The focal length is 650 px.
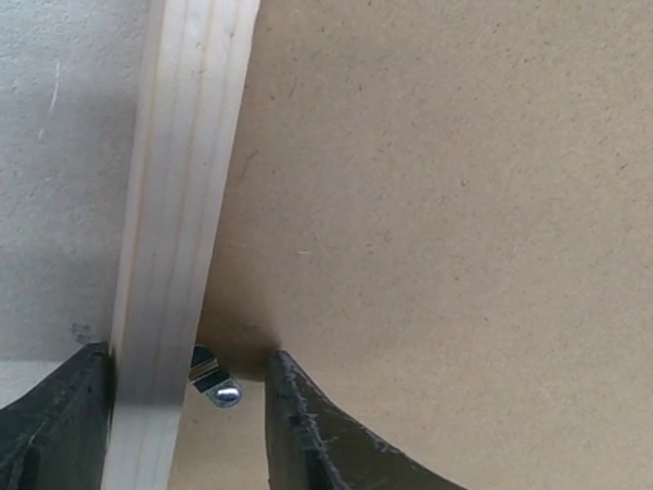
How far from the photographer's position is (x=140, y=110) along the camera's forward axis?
0.116 m

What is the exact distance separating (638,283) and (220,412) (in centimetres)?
11.7

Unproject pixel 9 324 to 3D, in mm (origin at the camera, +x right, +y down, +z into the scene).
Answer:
(-70, 18, 133)

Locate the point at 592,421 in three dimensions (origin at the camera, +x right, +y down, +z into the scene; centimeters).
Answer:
(8.0, 5.5, 21.2)

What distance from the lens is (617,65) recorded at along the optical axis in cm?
14.9

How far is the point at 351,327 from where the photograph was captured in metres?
0.164

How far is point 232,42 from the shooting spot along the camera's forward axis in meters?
0.113

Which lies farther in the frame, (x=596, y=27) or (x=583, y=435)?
(x=583, y=435)

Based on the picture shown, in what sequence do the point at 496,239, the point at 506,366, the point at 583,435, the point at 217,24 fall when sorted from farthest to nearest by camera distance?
1. the point at 583,435
2. the point at 506,366
3. the point at 496,239
4. the point at 217,24

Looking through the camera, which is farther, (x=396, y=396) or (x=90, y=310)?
(x=396, y=396)

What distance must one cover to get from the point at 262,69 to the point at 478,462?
0.143m

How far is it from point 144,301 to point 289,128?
0.047 metres

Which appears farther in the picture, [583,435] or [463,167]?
[583,435]

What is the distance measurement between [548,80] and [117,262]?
10.0 centimetres

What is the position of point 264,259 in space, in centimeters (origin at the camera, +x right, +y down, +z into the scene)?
(-1.5, 0.3, 14.5)

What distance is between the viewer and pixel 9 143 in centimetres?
11.4

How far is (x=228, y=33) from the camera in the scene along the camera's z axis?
0.112 m

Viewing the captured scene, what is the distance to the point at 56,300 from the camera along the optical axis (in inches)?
5.28

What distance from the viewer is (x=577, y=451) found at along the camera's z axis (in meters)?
0.217

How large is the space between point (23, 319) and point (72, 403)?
44 mm

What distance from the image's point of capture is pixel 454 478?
20.7 centimetres

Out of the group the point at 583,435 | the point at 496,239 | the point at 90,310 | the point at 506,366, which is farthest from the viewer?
the point at 583,435

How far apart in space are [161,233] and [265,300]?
3.6 cm
